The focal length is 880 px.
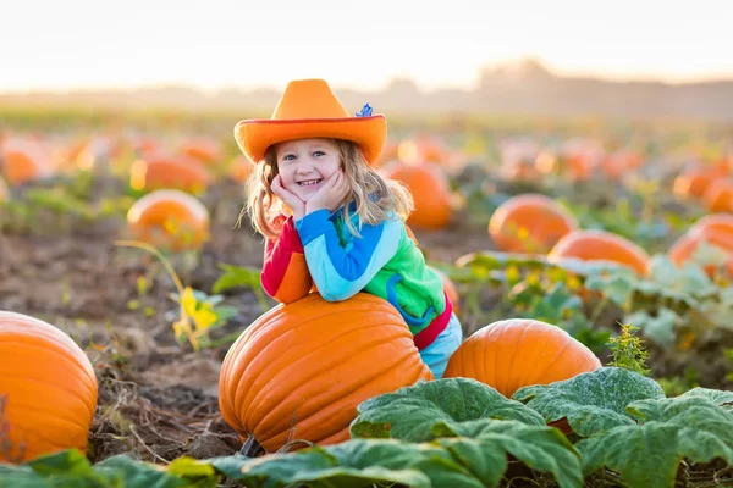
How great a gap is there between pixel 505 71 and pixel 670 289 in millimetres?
74331

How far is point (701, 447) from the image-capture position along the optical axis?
215cm

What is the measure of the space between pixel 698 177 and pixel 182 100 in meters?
64.4

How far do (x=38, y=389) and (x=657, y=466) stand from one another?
1786 millimetres

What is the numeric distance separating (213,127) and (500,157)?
1050 centimetres

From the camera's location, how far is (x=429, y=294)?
3.18m

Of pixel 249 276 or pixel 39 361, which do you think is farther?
pixel 249 276

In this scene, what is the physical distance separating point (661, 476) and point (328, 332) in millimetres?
1140

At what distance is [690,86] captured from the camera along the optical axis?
79938mm

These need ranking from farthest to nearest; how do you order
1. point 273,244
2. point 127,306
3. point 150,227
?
point 150,227
point 127,306
point 273,244

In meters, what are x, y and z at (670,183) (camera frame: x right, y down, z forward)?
(4.34, -0.86, 12.50)

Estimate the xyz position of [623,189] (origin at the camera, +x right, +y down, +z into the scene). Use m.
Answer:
(3.24, -0.69, 11.04)

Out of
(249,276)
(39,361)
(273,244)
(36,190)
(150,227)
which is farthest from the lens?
(36,190)

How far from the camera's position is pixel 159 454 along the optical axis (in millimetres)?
2945

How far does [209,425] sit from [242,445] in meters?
0.23

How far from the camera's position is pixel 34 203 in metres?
7.82

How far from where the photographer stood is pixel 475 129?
26219 millimetres

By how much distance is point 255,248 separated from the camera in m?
6.82

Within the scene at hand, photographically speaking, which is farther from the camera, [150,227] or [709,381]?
[150,227]

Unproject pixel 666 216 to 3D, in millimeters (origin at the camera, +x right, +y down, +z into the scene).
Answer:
(3103, -284, 9055)

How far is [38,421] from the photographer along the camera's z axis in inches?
103

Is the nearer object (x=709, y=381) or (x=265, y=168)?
(x=265, y=168)

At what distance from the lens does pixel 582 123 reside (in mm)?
30344
